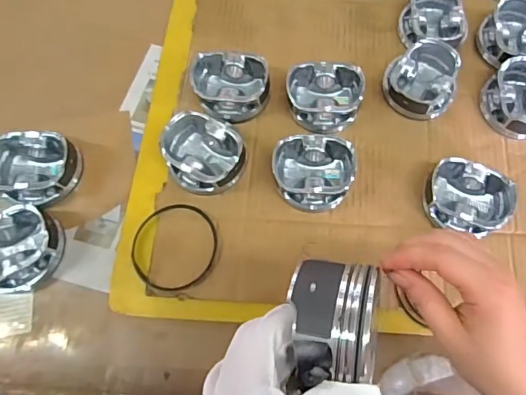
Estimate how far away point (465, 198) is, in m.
0.465
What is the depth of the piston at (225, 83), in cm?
53.1
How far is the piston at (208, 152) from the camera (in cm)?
50.0
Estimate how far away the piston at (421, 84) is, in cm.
53.6
